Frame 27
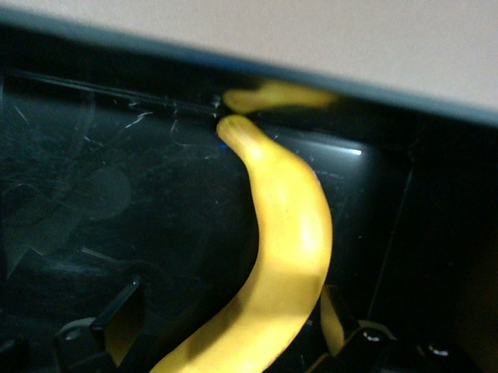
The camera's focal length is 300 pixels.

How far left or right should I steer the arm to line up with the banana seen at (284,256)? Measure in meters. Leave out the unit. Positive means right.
+0.026

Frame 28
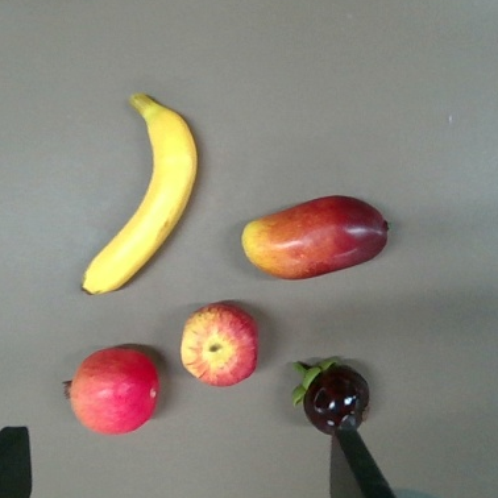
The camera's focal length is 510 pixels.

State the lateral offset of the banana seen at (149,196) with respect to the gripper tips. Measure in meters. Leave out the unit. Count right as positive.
-0.046

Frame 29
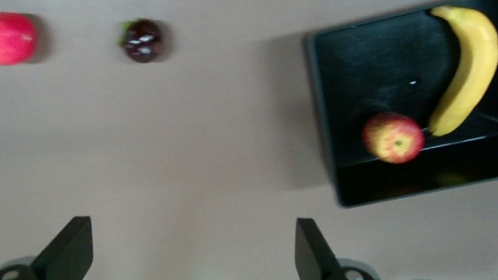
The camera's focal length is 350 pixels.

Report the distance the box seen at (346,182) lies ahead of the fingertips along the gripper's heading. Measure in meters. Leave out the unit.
0.347

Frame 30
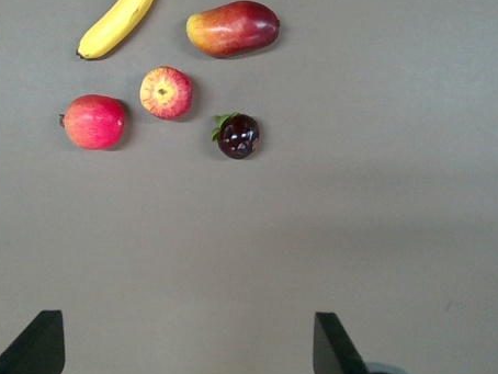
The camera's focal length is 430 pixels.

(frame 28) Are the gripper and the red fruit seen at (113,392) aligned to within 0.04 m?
No.

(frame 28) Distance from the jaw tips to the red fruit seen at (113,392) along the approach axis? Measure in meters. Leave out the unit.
0.268

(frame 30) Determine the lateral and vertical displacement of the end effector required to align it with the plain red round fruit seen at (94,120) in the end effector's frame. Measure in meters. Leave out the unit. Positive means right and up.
[-0.149, +0.096]

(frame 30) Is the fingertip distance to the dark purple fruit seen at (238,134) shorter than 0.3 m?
No.

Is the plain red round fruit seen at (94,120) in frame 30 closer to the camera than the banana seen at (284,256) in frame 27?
No.

